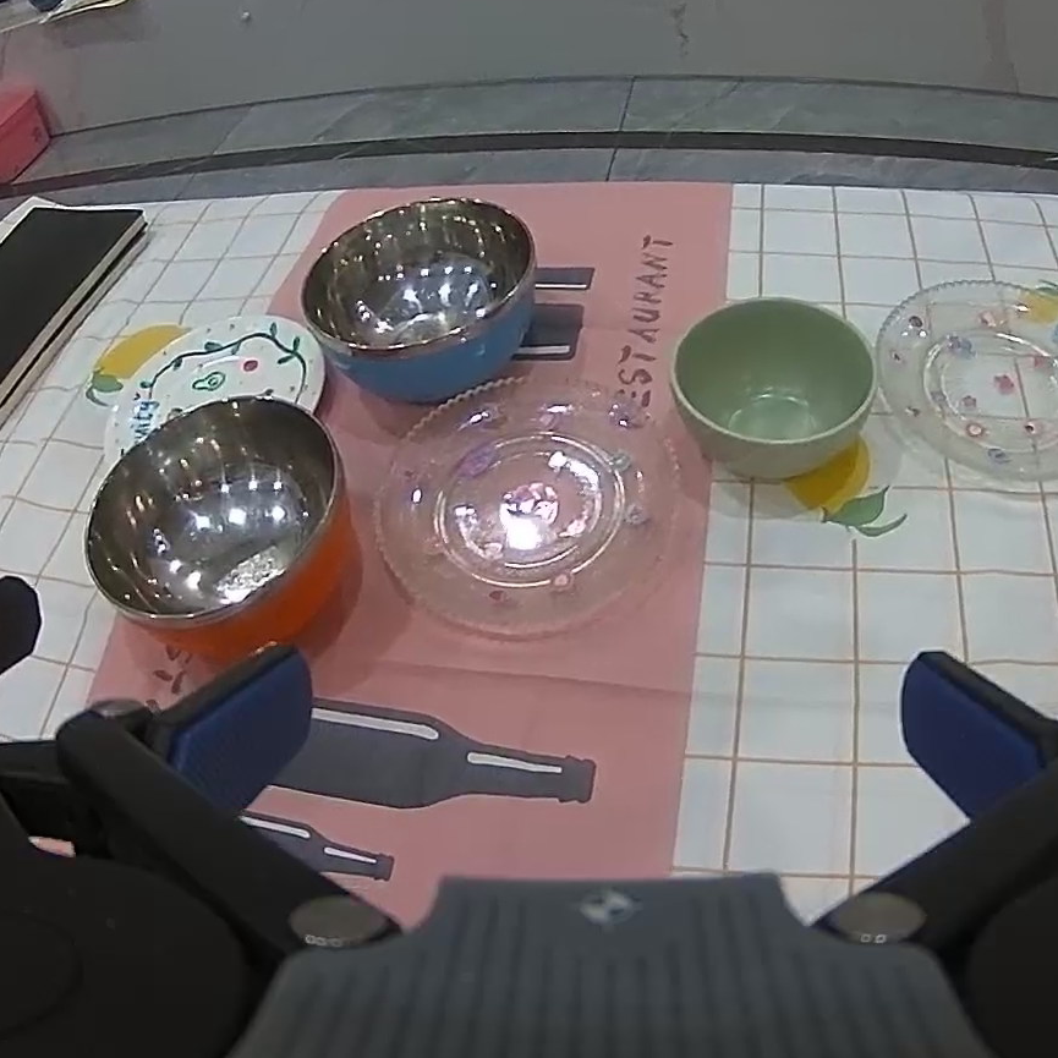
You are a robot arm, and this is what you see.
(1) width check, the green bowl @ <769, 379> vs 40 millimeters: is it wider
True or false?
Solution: true
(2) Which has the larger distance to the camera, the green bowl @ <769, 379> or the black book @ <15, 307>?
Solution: black book
